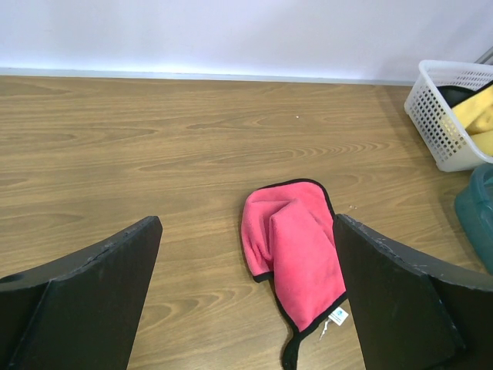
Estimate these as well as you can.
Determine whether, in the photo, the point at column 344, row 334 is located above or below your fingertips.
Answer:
below
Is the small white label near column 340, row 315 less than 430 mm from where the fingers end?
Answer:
yep
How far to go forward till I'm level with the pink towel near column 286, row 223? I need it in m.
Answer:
0.146 m
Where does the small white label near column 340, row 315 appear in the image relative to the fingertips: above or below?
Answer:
below
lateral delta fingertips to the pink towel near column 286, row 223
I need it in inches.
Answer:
right by 2.3 in
